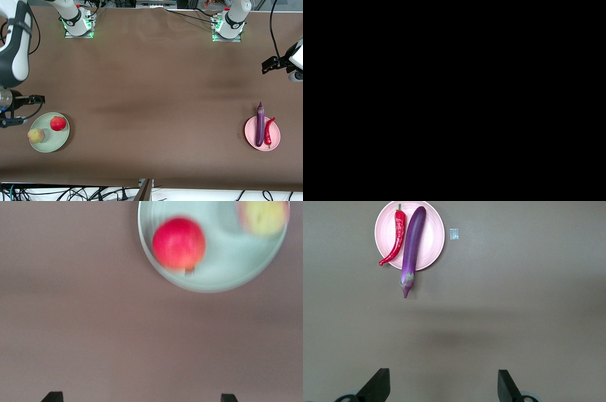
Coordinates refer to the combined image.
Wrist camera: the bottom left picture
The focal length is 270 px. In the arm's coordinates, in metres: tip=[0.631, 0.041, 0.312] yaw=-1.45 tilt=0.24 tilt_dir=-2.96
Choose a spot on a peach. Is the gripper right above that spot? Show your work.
Peach: at (261, 205)
Spot straight below the gripper: (150, 273)
Offset right in the picture ~ 0.155 m
Offset up in the picture ~ 0.108 m
Picture right, in the arm's axes = (cos(yaw), sin(yaw)) = (cos(-1.45), sin(-1.45)) = (0.121, -0.993)
Picture up, in the arm's axes = (-sin(yaw), cos(yaw)) = (0.993, 0.121)
Move = offset right * picture right + offset up * picture up = 0.155 * (0.121, -0.993) + 0.108 * (0.993, 0.121) = (0.126, -0.141) m
Target = tip + move = (0.631, 0.041) + (0.126, -0.141) = (0.757, -0.100) m
Length of the move = sqrt(0.126**2 + (-0.141)**2) = 0.189 m
Lined up (within 0.02 m)? 0.189 >= 0.02, so no
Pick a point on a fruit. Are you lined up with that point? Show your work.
Fruit: at (179, 244)
Spot straight below the gripper: (150, 273)
Offset right in the picture ~ 0.041 m
Offset up in the picture ~ 0.059 m
Picture right, in the arm's axes = (cos(yaw), sin(yaw)) = (cos(-1.45), sin(-1.45)) = (0.121, -0.993)
Picture up, in the arm's axes = (-sin(yaw), cos(yaw)) = (0.993, 0.121)
Move = offset right * picture right + offset up * picture up = 0.041 * (0.121, -0.993) + 0.059 * (0.993, 0.121) = (0.064, -0.034) m
Target = tip + move = (0.631, 0.041) + (0.064, -0.034) = (0.695, 0.007) m
Length of the move = sqrt(0.064**2 + (-0.034)**2) = 0.072 m
Lined up (within 0.02 m)? 0.072 >= 0.02, so no
